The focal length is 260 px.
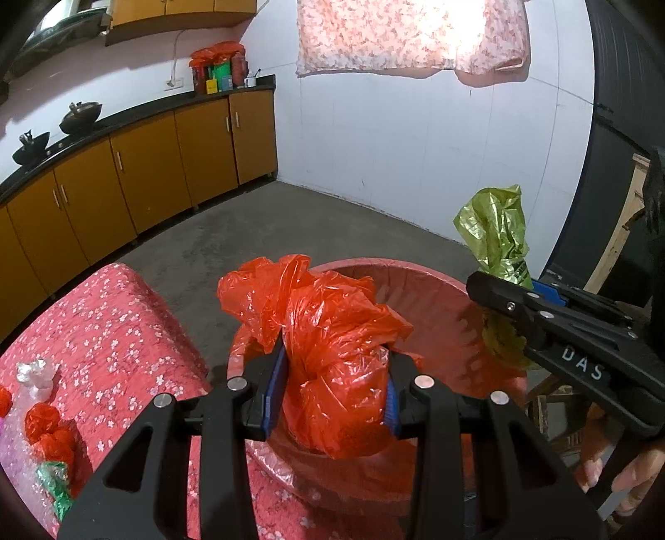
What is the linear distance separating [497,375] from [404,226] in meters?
1.214

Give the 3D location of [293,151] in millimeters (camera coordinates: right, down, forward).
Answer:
(-274, -832, 1659)

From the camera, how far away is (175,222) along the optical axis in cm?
144.6

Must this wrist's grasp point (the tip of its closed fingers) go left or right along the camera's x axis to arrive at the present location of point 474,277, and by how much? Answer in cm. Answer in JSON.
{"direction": "right", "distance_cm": 8.4}

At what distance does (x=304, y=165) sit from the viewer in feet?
5.470

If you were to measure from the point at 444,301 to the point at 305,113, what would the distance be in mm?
1565

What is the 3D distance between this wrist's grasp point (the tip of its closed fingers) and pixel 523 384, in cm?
18.9

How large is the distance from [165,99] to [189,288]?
60.37 inches

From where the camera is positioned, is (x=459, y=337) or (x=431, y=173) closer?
(x=459, y=337)

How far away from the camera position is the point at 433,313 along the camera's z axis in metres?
0.310

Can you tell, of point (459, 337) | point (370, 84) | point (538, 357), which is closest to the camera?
point (538, 357)

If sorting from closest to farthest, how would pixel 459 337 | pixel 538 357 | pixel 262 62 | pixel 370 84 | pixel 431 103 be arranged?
pixel 538 357 → pixel 459 337 → pixel 431 103 → pixel 370 84 → pixel 262 62

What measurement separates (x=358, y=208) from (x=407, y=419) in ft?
5.013

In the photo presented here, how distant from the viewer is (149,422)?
49mm

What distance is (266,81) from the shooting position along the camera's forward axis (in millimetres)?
1440

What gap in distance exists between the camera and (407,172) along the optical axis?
122.1 cm

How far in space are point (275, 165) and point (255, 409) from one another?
199.3cm

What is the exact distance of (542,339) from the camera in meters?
0.066

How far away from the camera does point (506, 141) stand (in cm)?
81.1

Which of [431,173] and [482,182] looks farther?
[431,173]

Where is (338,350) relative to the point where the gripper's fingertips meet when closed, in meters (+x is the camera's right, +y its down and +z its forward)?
(0.002, -0.006, -0.041)

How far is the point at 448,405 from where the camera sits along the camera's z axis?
0.062 metres

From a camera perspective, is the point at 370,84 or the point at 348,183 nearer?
the point at 370,84

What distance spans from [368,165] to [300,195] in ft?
1.765

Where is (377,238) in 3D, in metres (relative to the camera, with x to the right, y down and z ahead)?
(0.223, -0.154, 1.256)

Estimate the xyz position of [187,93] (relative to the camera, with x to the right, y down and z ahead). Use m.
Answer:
(-1.127, -1.373, 1.402)

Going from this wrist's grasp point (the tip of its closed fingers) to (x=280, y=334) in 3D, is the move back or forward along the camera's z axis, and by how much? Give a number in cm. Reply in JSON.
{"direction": "back", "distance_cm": 2.7}
